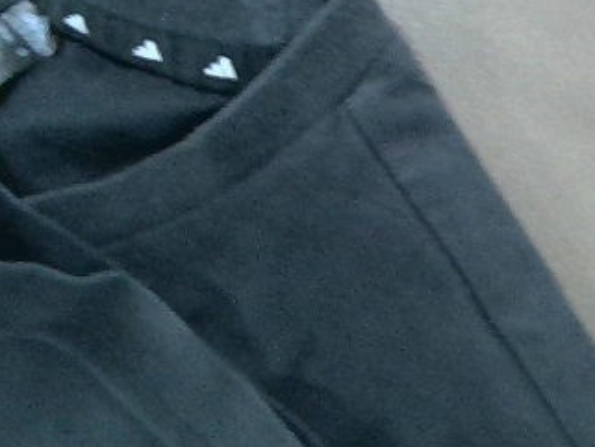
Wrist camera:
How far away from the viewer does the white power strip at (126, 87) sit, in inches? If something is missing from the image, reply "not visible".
not visible
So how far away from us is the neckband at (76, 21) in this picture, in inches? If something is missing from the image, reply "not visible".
About 8.0 inches
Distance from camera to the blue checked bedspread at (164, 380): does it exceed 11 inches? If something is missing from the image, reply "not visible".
not visible
